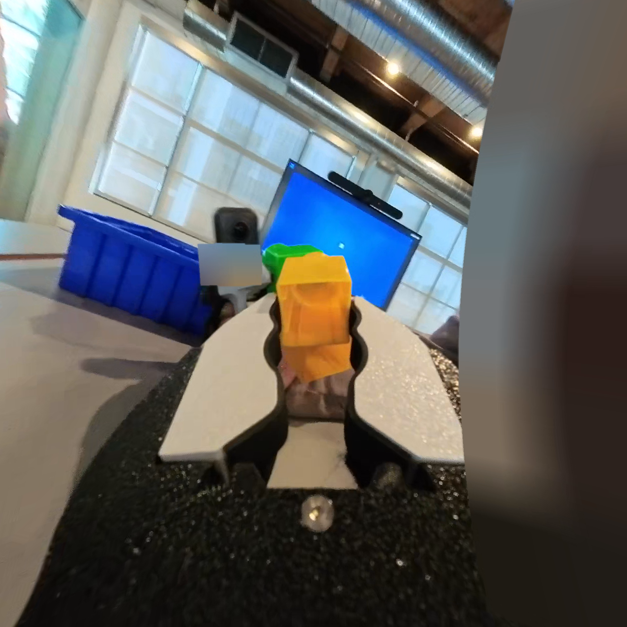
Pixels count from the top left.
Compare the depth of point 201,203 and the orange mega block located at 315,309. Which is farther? Ranking point 201,203 and the orange mega block located at 315,309 by depth, the farther comes out as point 201,203.
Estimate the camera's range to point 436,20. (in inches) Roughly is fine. Measured from the camera, point 436,20 is 77in away.
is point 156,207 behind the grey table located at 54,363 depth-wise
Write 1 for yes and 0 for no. 1
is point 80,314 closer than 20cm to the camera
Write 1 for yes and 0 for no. 0
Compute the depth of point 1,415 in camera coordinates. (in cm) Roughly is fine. From where the picture was taken, point 1,415 is about 16cm away.
